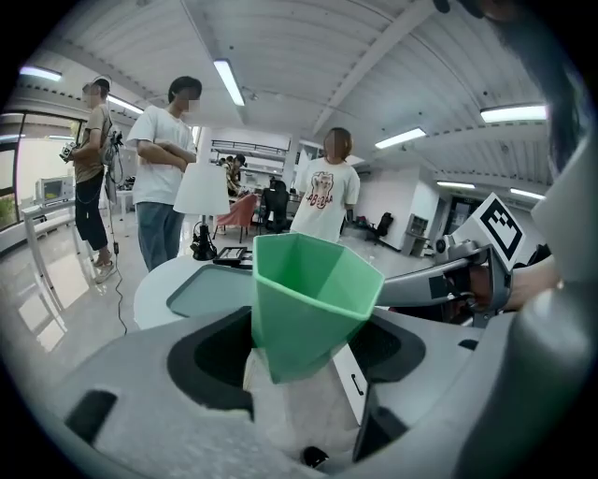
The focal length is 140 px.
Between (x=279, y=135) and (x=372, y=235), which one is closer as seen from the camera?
(x=279, y=135)

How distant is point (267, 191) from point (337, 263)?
2.314m

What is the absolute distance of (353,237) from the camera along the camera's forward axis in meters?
4.977

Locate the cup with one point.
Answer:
(313, 299)

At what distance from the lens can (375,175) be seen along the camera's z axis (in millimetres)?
4908

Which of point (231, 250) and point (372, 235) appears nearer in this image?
point (231, 250)

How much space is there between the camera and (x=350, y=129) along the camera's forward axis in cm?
277.1

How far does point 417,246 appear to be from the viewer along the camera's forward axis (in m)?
3.933

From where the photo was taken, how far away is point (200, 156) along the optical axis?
3.618m

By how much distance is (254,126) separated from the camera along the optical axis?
10.388 ft

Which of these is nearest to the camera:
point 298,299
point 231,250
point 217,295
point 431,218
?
point 298,299

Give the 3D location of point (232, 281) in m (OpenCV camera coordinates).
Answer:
(-0.222, 0.137, 0.430)

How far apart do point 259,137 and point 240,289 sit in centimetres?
478.3

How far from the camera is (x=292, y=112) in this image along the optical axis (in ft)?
8.419

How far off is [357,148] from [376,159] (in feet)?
2.687

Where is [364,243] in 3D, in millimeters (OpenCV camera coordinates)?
(2129, 137, 4383)

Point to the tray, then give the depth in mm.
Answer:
[210, 288], 368 mm

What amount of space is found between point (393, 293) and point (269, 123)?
174.37 inches

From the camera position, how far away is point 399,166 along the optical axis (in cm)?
385.6
